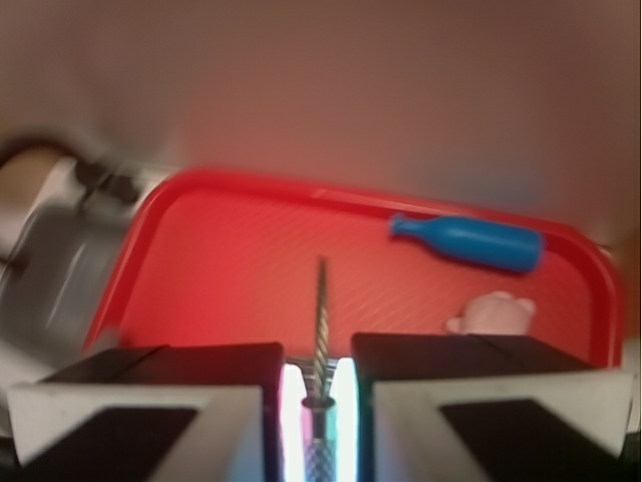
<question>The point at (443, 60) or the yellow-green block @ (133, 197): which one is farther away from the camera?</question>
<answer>Not visible.</answer>
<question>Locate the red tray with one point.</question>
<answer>(250, 251)</answer>
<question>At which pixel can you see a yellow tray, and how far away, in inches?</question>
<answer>Not visible.</answer>
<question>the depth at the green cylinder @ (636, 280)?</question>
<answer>Not found.</answer>
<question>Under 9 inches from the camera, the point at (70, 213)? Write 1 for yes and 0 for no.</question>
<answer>0</answer>
